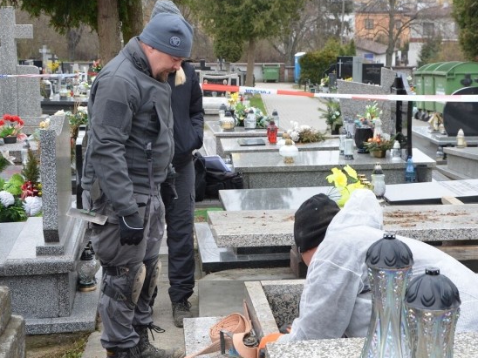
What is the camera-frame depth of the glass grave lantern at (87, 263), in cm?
560.9
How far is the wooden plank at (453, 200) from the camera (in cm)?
681.8
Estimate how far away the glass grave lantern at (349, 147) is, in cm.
914.8
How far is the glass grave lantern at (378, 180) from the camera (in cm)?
701.6
